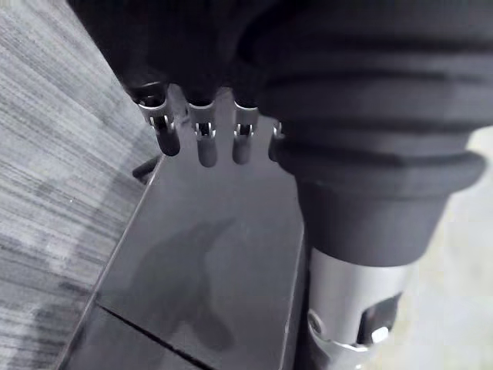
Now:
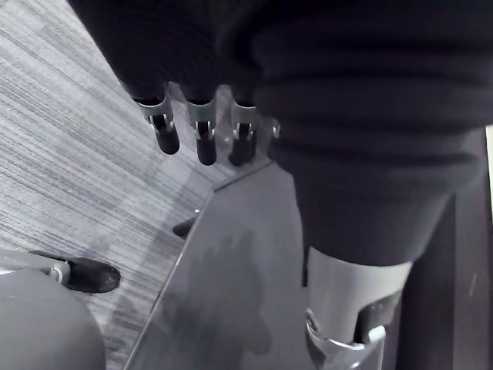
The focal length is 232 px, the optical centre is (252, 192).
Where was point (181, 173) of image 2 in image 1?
[140, 118]
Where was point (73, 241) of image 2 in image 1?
[28, 172]
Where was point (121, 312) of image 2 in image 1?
[83, 247]
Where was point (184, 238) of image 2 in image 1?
[143, 184]
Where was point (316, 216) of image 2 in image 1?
on the gripper
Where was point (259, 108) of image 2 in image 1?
on the gripper
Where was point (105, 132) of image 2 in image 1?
[57, 61]
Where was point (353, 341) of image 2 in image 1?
on the gripper
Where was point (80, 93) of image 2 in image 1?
[30, 16]
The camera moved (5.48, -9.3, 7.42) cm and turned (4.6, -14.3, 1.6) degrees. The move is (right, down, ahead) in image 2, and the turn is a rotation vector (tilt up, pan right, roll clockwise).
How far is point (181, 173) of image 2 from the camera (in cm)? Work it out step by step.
Same point in image 1: (140, 118)
Lens distortion: small
With the camera's turn undone = (140, 118) rotated by (-4.6, 14.3, -1.6) degrees = (205, 145)
Disparity in y = 145 − 173 = -28 px
Pixels from centre = 145 − 192 = -47 px
Depth = (focal length × move down − pixels from centre × move ahead) ÷ disparity = (232 × (-9.3) − (-47) × 7.42) ÷ (-28) = (-2157.6 − (-348.74)) ÷ (-28) = -1808.86 ÷ (-28) = 64.6 cm
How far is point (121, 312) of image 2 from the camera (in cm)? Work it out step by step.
Same point in image 1: (83, 247)
Lens distortion: small
With the camera's turn undone = (83, 247) rotated by (-4.6, 14.3, -1.6) degrees = (158, 262)
Disparity in y = 262 − 312 = -50 px
Pixels from centre = 262 − 192 = 70 px
Depth = (focal length × move down − pixels from centre × move ahead) ÷ disparity = (232 × (-9.3) − 70 × 7.42) ÷ (-50) = (-2157.6 − 519.4) ÷ (-50) = -2677 ÷ (-50) = 53.5 cm
